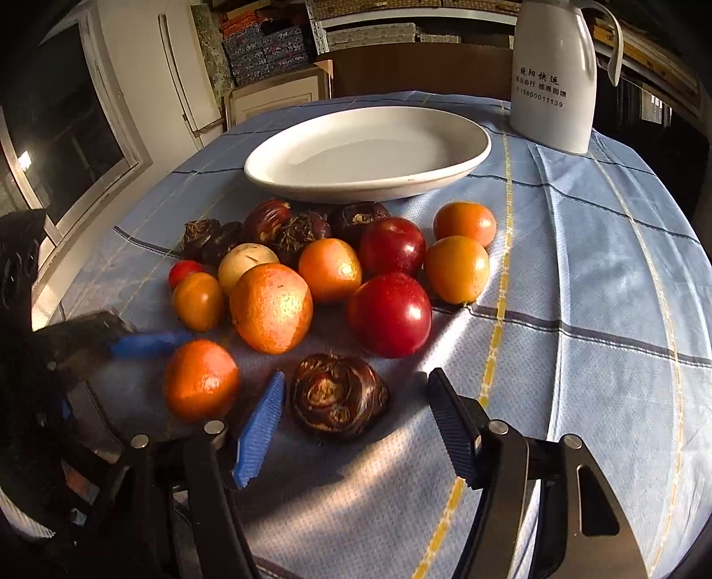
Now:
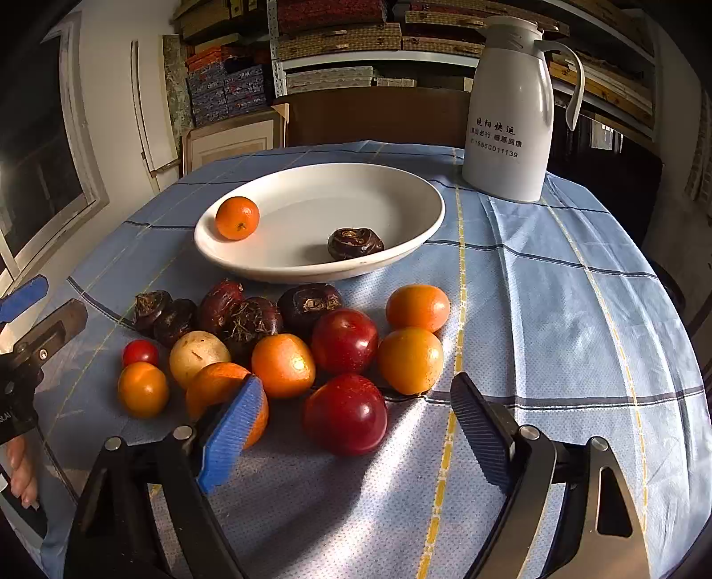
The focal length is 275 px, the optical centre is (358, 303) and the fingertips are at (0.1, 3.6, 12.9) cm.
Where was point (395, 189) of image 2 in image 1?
[442, 129]
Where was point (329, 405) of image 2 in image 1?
[374, 298]
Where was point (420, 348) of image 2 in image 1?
[467, 255]
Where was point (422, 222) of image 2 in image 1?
[469, 153]
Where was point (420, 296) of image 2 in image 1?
[467, 211]
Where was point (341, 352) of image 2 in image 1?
[388, 253]
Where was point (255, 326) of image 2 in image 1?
[303, 236]
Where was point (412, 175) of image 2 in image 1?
[459, 117]
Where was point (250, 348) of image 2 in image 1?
[298, 253]
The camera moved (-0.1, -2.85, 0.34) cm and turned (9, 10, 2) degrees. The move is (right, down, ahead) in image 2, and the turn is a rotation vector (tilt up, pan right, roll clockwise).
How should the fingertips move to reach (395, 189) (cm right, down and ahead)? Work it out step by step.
Same point in image 1: (442, 129)
Lens distortion: too large to triangulate
Estimated depth ≈ 31.4 cm
Right of the camera ≈ 4.6 cm
Down from the camera ≈ -14.0 cm
From the fingertips = (right, down, depth) - fingertips = (4.6, -14.0, 31.4) - (0.1, 3.6, 12.9) = (4.5, -17.6, 18.5) cm
Between the fingers? no
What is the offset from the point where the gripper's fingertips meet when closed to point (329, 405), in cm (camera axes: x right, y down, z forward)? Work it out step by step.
Same point in image 1: (374, 298)
Lens distortion: too large to triangulate
Estimated depth ≈ 11.5 cm
Right of the camera ≈ -1.3 cm
Down from the camera ≈ 4.5 cm
From the fingertips = (right, down, depth) - fingertips = (-1.3, 4.5, 11.5) - (0.1, 3.6, 12.9) = (-1.4, 0.9, -1.4) cm
Between the fingers? yes
